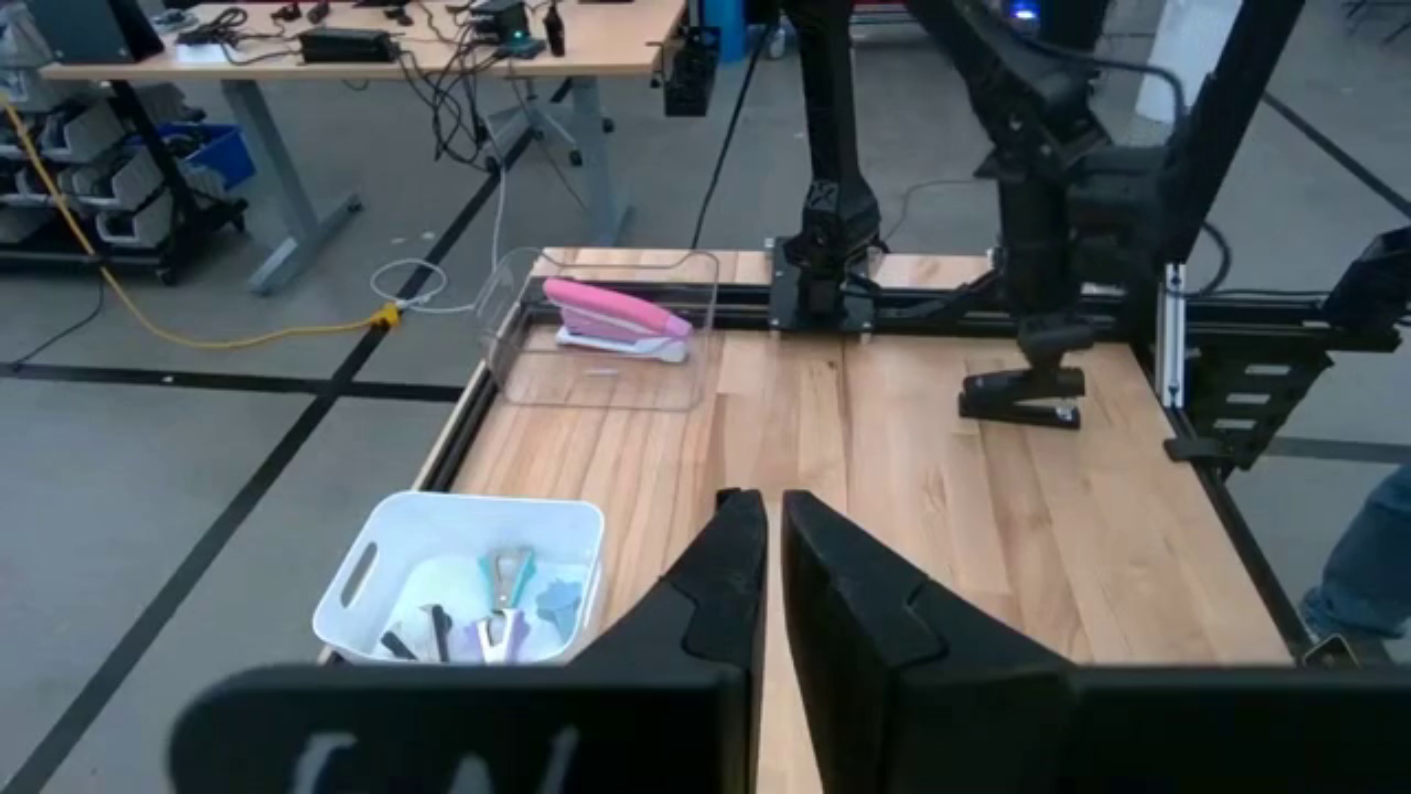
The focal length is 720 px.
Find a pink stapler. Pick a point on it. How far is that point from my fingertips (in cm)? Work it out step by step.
Where the fingertips would meet: at (777, 528), depth ≈ 11.0 cm
Pink stapler: at (614, 323), depth ≈ 81.9 cm
Forward = object depth - fingertip depth = 81.9 - 11.0 = 70.9 cm
Right of the fingertips ≈ -12.1 cm
Down from the fingertips ≈ -11.1 cm
Straight-line distance = sqrt(forward^2 + right^2 + down^2) = sqrt(70.9^2 + (-12.1)^2 + (-11.1)^2) = 72.8 cm
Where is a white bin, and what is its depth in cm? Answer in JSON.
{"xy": [428, 537], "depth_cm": 61.9}
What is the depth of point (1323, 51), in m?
3.935
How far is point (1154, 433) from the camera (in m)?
0.724
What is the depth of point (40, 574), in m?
1.704
